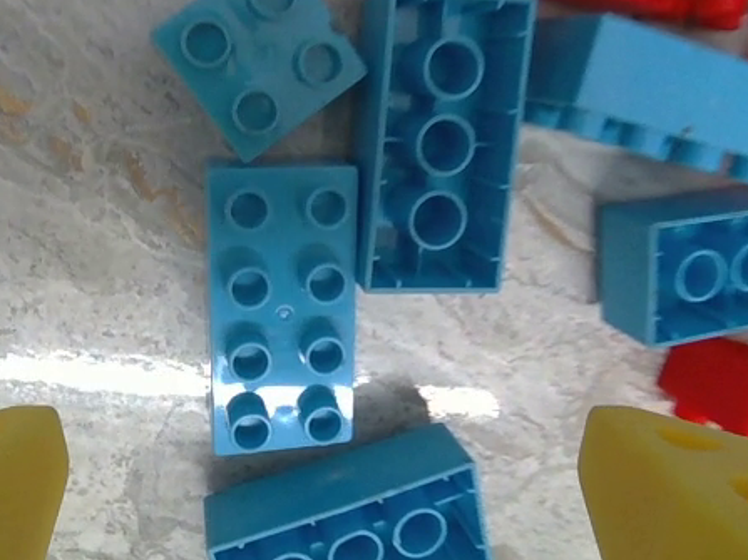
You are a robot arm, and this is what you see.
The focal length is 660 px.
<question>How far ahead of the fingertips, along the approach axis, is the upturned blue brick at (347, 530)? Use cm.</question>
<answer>~3.4 cm</answer>
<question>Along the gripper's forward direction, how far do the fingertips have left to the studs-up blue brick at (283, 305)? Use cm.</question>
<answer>~4.8 cm</answer>
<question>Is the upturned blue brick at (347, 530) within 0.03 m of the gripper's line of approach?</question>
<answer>No</answer>
